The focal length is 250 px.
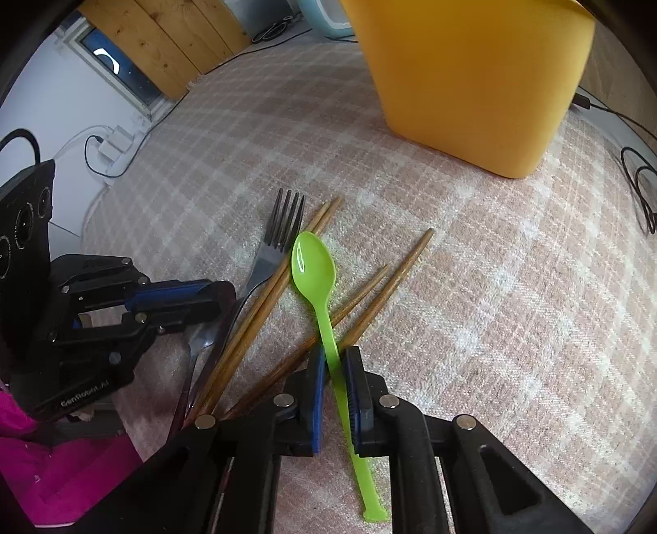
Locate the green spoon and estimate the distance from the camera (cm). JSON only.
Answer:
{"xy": [314, 267], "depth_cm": 14.4}

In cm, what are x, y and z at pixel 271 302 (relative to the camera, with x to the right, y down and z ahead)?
(-3.5, 1.0, 14.9)

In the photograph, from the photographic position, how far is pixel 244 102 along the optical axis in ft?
0.790

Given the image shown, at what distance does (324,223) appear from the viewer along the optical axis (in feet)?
0.503

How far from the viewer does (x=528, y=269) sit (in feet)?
0.361

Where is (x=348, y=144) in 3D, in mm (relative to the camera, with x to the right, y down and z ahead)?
(13, -105, 168)

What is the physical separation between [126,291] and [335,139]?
0.183m

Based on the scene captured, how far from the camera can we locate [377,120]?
0.550ft

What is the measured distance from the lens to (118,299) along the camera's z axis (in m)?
0.119

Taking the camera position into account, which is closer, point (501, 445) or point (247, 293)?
point (501, 445)

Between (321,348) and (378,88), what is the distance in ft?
0.528

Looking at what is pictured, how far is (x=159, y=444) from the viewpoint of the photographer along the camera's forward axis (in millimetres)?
150

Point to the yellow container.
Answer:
[472,82]

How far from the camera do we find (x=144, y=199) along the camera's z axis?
0.824 ft

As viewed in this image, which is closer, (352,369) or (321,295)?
(352,369)

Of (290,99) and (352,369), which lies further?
(290,99)

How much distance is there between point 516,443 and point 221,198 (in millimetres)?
270

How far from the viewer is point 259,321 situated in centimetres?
14.7

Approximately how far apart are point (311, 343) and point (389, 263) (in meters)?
0.061
